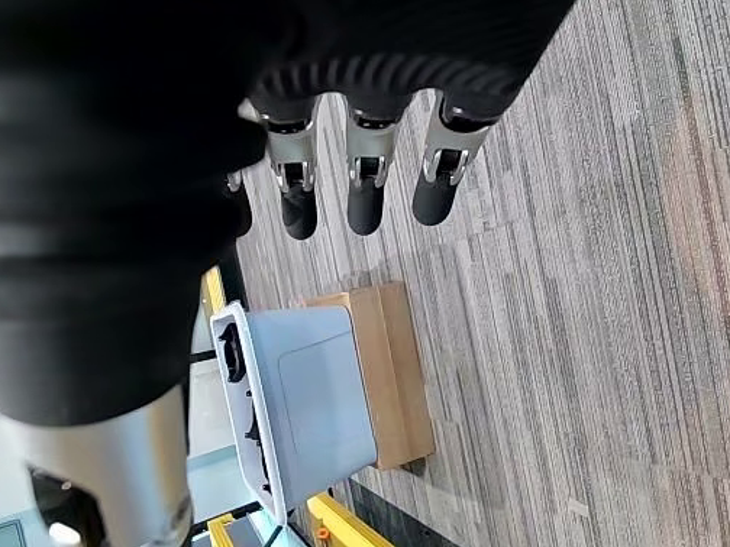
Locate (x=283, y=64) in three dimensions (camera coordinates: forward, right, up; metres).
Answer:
(0.067, -0.012, 0.030)

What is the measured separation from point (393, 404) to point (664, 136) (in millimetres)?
650

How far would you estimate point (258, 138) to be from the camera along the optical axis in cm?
6.7

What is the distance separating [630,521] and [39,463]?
0.803 m

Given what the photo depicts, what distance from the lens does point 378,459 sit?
927 millimetres

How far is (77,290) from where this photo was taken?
53 mm

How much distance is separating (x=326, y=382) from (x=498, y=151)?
0.518 meters

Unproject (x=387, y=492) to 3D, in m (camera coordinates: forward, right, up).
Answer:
(1.208, 0.059, -0.585)

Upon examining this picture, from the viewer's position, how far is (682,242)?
0.557 meters

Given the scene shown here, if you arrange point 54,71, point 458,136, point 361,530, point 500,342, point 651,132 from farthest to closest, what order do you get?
point 361,530 → point 500,342 → point 651,132 → point 458,136 → point 54,71

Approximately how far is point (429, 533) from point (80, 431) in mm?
1193

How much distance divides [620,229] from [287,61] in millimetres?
638

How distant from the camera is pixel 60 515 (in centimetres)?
7.2

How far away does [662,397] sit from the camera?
607mm

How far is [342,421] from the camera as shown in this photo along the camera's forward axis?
2.949 feet

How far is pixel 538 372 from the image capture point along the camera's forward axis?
75.2 cm

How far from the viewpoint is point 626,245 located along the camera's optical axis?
0.608 meters

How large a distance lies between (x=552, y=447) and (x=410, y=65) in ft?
2.628

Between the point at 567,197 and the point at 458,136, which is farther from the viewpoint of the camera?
the point at 567,197

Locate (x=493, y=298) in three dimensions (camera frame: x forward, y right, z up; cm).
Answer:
(80.4, 21.8, -4.4)

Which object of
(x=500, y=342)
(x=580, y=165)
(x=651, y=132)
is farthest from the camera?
(x=500, y=342)

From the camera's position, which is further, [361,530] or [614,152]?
[361,530]

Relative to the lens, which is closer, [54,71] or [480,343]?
[54,71]
